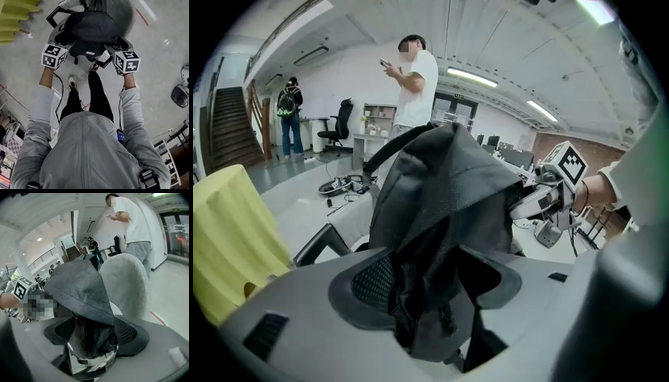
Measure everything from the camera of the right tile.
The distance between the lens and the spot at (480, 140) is 3.6 m.
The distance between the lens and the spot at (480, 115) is 3.6 m.
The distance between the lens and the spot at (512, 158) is 1.7 m.
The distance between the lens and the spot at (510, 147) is 2.1 m.
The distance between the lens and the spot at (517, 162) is 1.6 m.
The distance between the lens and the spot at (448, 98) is 3.5 m.
